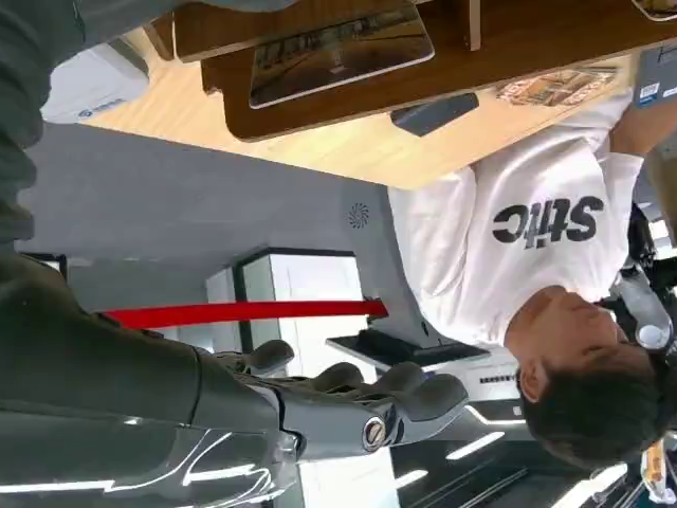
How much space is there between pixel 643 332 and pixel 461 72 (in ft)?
5.644

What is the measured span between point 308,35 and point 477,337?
0.744 meters

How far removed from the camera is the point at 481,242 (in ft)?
2.528

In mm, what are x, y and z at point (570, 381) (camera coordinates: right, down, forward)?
(341, 188, 663)

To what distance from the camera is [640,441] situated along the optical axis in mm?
616

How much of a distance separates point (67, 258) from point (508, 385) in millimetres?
6841

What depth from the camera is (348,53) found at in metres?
0.139

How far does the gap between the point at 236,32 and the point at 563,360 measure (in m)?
0.696

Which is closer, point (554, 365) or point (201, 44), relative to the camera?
point (201, 44)

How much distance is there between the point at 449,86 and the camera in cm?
16.6

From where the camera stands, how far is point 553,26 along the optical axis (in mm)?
165

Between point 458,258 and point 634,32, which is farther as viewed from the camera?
point 458,258

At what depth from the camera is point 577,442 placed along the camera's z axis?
0.639m

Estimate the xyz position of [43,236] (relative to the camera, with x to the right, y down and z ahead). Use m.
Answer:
(-1.703, -0.101, 2.648)

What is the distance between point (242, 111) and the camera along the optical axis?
18.1 cm

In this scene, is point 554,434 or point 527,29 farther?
point 554,434

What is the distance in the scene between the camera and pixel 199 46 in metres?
0.158

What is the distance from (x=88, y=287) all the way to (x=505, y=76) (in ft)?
12.546

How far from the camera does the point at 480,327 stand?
79.9 cm

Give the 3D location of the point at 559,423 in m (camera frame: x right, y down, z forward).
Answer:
(0.321, 0.247, 0.655)

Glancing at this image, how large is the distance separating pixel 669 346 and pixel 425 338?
2.792 feet
